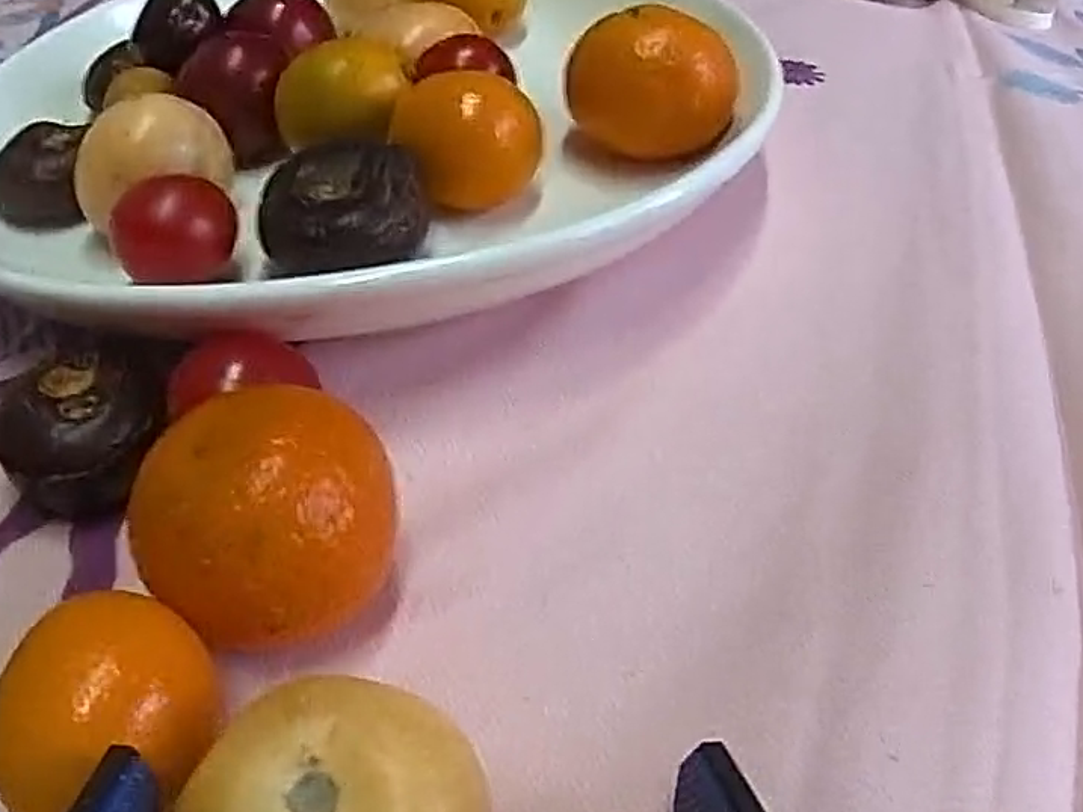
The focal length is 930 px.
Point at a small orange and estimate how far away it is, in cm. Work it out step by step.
Pixel: (268, 495)
Opposite edges: (135, 560), (392, 475)
Apparent size = sqrt((392 - 135)^2 + (560 - 475)^2) = 271 px
True size: about 4.3 cm
Depth = focal length * true size / apparent size = 930 * 4.3 / 271 = 14.8 cm
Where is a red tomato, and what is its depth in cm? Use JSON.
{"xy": [175, 224], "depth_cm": 19.8}
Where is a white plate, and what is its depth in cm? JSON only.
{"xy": [461, 278], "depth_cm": 17.0}
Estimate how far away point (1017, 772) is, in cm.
12.3
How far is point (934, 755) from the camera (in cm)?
12.8
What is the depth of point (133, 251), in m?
0.20
